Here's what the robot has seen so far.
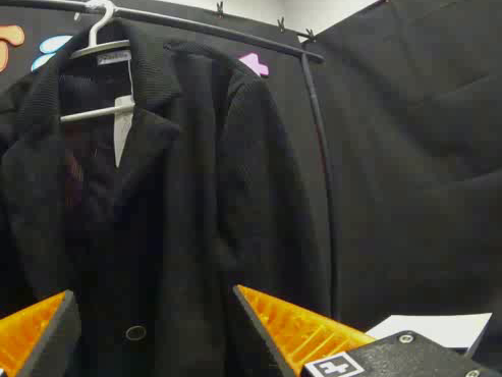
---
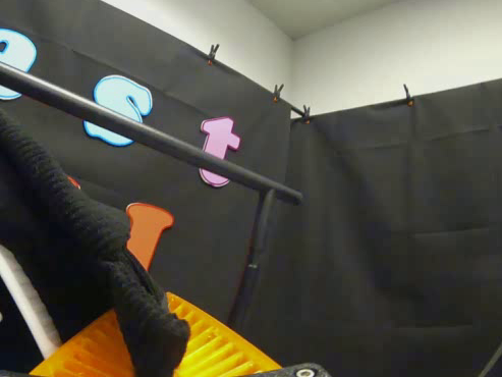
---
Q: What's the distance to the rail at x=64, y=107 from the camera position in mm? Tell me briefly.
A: The rail at x=64, y=107 is at a depth of 187 mm.
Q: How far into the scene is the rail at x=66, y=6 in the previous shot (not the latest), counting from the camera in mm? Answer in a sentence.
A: The rail at x=66, y=6 in the previous shot (not the latest) sits 302 mm from the camera.
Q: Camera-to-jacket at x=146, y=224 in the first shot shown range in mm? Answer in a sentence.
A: Measured from the camera, the jacket at x=146, y=224 in the first shot shown is 284 mm away.
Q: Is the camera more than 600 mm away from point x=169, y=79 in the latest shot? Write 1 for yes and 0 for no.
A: 1
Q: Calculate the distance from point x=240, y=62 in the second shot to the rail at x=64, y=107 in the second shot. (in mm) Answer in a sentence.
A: A string stretched from point x=240, y=62 in the second shot to the rail at x=64, y=107 in the second shot would measure 2457 mm.
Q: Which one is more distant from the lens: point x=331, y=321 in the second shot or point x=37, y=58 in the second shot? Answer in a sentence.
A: Of point x=331, y=321 in the second shot and point x=37, y=58 in the second shot, the one farther from the camera is point x=331, y=321 in the second shot.
